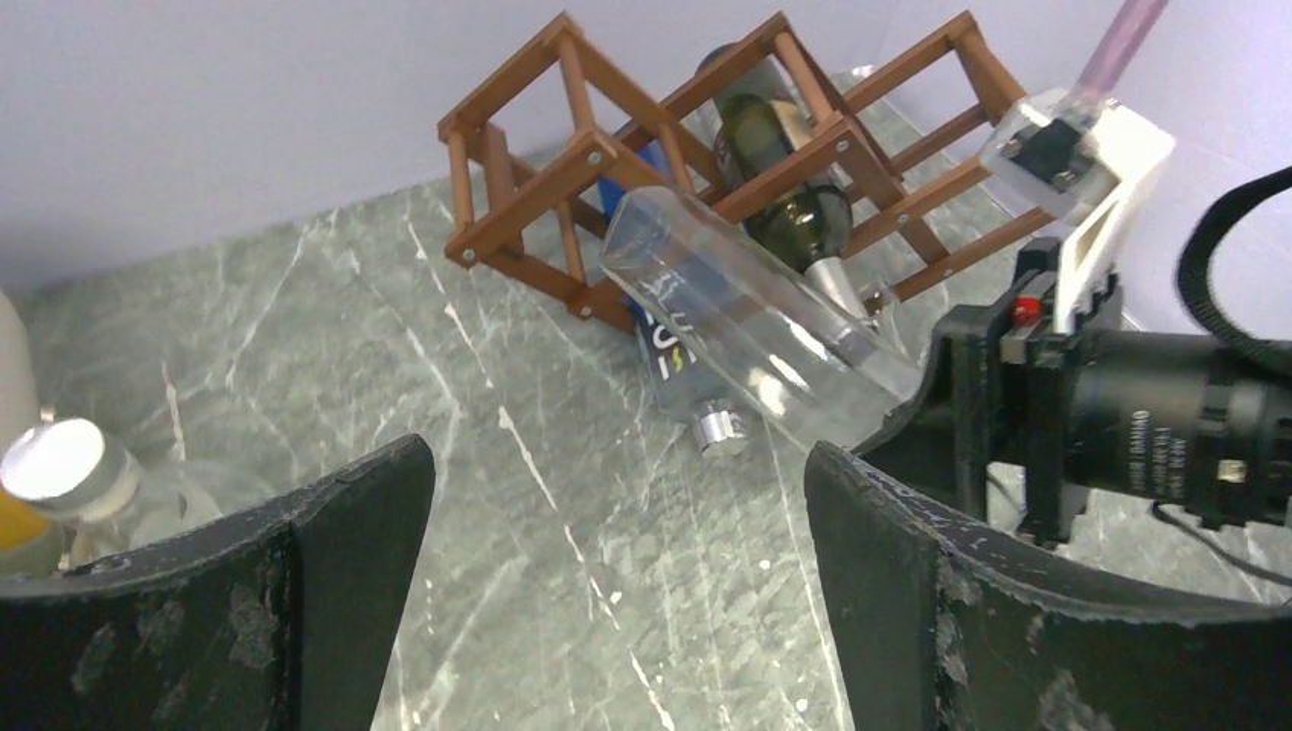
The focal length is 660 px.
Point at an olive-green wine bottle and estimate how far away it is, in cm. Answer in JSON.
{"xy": [761, 128], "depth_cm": 48.3}
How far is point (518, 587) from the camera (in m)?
0.456
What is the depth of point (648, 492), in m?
0.505
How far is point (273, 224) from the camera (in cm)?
61.2
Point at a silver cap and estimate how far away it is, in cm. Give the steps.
Pixel: (719, 427)
Edges: (696, 439), (744, 428)
Span in pixels = √((744 - 696)² + (439 - 428)²) = 49 px
True span ≈ 3.3 cm
Distance from the camera = focal length × true span / span in pixels = 660 × 3.3 / 49 = 44.4 cm
